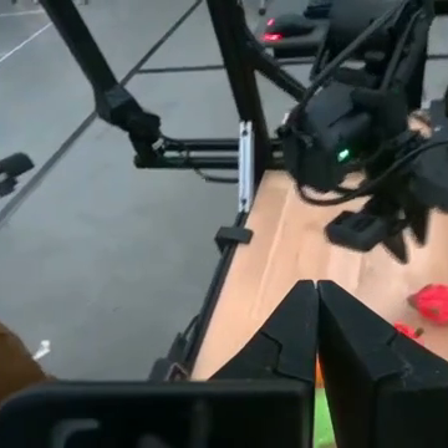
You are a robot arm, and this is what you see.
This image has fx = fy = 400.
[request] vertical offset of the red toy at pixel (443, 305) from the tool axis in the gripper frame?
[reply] down by 0.201 m
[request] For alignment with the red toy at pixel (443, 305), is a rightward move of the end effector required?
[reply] yes
